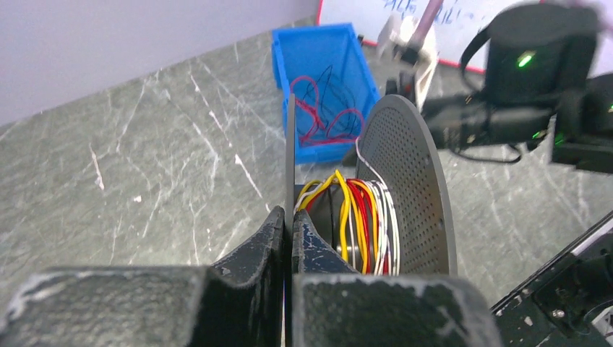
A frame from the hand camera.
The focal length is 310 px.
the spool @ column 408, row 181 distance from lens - 17.1cm
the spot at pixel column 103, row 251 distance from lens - 47.8cm
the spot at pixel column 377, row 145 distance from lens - 21.6cm
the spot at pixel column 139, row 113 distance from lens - 60.4cm
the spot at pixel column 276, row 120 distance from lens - 61.0cm
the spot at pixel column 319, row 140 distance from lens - 58.6cm
